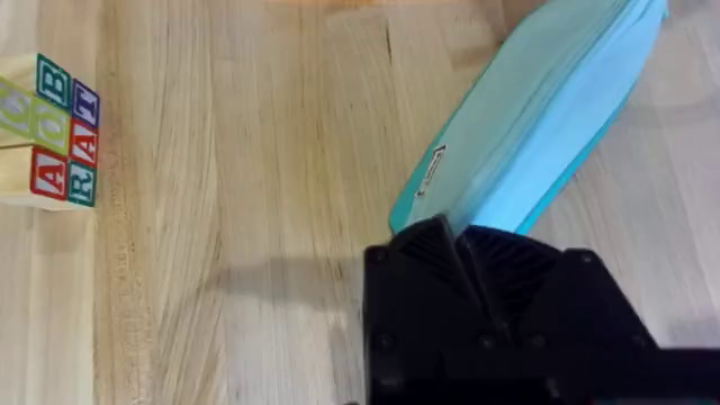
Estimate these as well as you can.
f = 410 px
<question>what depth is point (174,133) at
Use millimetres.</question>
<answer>Approx. 309 mm</answer>
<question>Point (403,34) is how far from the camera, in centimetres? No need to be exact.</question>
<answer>Approx. 32 cm</answer>
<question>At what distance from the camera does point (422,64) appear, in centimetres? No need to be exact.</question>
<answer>Approx. 31 cm</answer>
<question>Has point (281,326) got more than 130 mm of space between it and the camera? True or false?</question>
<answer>True</answer>
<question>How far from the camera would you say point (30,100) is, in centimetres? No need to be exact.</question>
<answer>Approx. 25 cm</answer>
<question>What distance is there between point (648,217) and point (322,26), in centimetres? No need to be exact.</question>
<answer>Approx. 27 cm</answer>
